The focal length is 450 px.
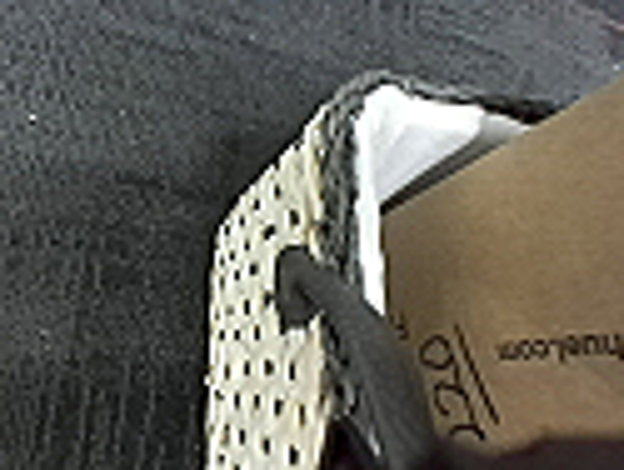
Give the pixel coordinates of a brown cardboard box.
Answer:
(571, 252)

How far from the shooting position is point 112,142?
0.288 metres

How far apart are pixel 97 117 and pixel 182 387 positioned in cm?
18.5

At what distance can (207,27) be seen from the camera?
33.2cm

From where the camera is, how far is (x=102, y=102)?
0.948 ft

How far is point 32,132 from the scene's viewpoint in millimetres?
267

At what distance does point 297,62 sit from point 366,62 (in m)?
0.069

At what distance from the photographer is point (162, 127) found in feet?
1.000

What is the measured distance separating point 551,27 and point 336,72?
29.9 centimetres

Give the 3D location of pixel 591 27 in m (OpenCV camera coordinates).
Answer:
(0.329, -0.244, 0.554)

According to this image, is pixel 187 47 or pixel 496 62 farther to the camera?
pixel 496 62

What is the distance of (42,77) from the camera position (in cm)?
27.5

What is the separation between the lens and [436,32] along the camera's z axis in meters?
0.440

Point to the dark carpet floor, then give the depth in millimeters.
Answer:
(32, 212), 260 millimeters

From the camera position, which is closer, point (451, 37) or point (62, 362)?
point (62, 362)

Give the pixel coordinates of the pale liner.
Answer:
[406,132]

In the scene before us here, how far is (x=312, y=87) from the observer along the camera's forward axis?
36.6 cm

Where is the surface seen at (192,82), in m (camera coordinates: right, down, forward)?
(-0.086, -0.109, 0.320)

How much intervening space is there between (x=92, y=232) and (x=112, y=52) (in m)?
0.124
